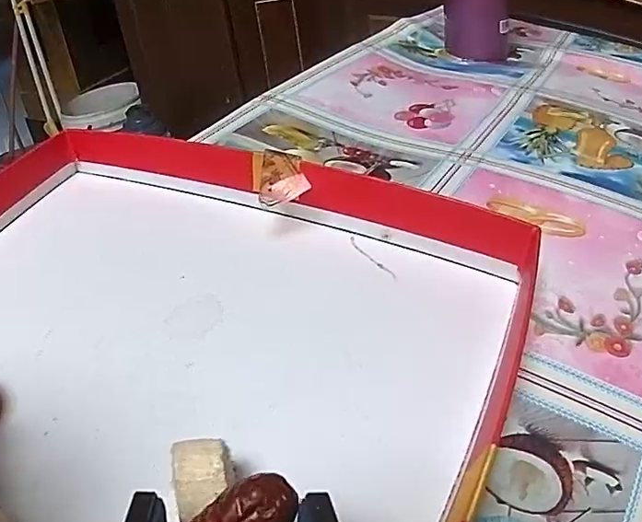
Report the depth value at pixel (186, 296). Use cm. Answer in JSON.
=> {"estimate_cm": 22.5}
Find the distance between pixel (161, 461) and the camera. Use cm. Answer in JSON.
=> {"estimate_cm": 16.3}
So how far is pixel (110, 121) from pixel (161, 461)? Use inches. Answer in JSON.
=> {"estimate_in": 67.7}
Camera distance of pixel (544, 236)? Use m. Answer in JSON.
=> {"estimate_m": 0.264}
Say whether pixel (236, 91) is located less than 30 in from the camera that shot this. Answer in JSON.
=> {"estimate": false}
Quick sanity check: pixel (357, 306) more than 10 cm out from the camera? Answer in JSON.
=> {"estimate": true}
